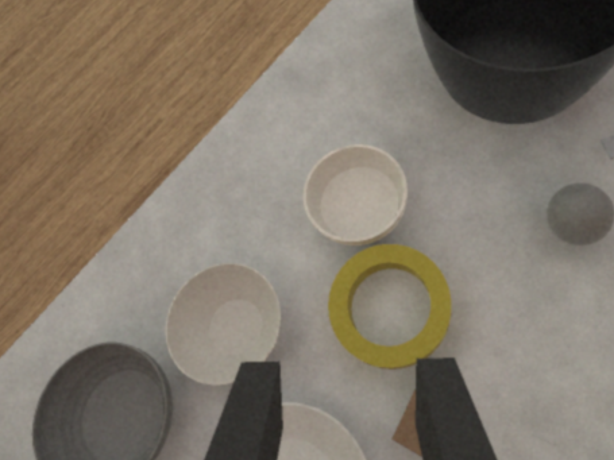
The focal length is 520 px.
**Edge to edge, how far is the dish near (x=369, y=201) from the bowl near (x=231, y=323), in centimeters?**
6.7

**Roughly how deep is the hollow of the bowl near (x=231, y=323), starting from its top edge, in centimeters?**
3.4

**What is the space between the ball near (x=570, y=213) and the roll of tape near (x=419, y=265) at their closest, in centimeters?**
10.5

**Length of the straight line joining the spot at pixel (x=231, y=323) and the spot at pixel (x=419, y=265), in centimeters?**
19.4

